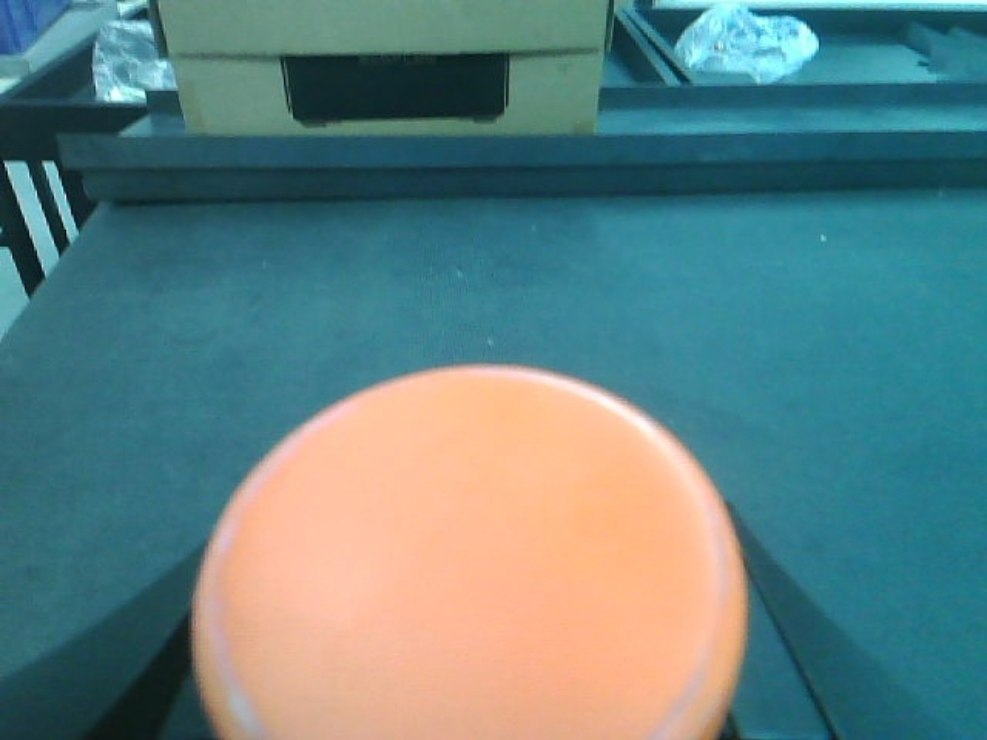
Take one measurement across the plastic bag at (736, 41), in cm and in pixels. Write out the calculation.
Physical span: about 26.1 cm
Edge pixels: (685, 31), (812, 57)
Span in the image = sqrt((812 - 685)^2 + (57 - 31)^2) = 130 px
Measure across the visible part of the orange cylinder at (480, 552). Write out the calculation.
Physical span: about 6.4 cm
Edge pixels: (207, 552), (737, 552)
Span in the image = 737 - 207 = 530 px
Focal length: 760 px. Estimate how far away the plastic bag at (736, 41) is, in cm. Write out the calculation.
Distance = focal length * physical span / span in the image = 760 * 26.1 / 130 = 152.6 cm
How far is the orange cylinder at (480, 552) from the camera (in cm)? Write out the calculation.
Distance = focal length * physical span / span in the image = 760 * 6.4 / 530 = 9.2 cm
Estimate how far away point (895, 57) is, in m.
1.70
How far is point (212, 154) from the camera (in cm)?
82.8
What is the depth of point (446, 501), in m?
0.10
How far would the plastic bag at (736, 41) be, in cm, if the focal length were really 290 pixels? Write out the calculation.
Distance = focal length * physical span / span in the image = 290 * 26.1 / 130 = 58.2 cm
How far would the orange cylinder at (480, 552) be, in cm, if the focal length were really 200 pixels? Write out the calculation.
Distance = focal length * physical span / span in the image = 200 * 6.4 / 530 = 2.4 cm
